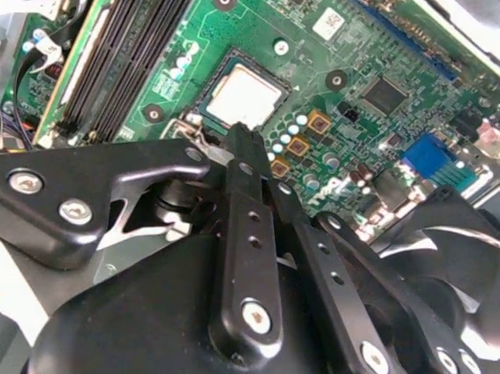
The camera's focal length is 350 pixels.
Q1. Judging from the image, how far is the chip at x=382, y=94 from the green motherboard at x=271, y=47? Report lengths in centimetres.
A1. Best guess: 7.0 centimetres.

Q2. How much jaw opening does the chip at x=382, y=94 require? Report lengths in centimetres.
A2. Approximately 2.1 centimetres.

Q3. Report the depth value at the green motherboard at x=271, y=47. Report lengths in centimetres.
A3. Depth: 18.8 centimetres.

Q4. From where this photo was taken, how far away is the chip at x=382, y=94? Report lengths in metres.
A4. Approximately 0.198 metres.

